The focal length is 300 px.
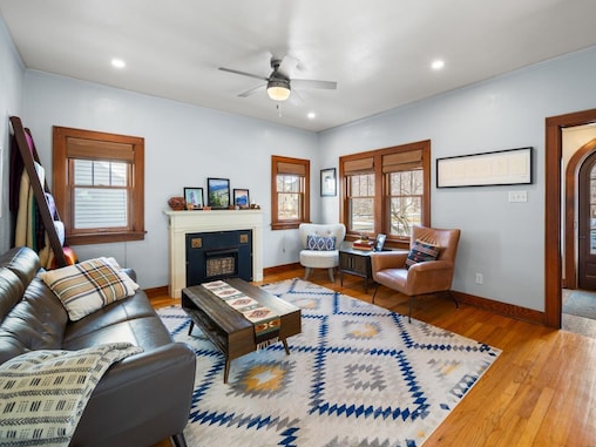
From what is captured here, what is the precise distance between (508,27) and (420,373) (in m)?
2.81

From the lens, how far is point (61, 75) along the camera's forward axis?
3633 mm

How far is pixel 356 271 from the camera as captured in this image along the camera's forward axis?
438 cm

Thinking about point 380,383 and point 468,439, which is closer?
point 468,439

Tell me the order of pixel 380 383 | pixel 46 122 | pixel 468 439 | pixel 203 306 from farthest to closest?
pixel 46 122, pixel 203 306, pixel 380 383, pixel 468 439

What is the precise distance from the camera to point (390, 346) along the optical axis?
2553mm

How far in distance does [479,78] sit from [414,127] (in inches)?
39.3

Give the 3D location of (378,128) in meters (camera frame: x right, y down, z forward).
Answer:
(1.28, -1.49, 4.65)

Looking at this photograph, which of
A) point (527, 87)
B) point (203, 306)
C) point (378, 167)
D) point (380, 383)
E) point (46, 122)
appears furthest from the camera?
point (378, 167)

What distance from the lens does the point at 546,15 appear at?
7.05 feet

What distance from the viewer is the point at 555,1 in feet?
6.55

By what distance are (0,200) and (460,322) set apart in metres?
4.25

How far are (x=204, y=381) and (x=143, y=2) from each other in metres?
2.73

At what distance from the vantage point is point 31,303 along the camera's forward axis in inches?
73.3

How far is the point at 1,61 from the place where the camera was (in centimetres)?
260

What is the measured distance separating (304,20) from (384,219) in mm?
3108

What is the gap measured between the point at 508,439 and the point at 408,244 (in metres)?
2.93

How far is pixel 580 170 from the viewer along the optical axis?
3972mm

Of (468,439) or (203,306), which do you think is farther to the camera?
(203,306)

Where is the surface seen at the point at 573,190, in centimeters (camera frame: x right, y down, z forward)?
(394, -47, 398)

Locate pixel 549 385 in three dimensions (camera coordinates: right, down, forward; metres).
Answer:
(1.73, 1.11, 1.91)

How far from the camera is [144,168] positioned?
4169mm

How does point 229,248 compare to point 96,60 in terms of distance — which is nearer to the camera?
point 96,60
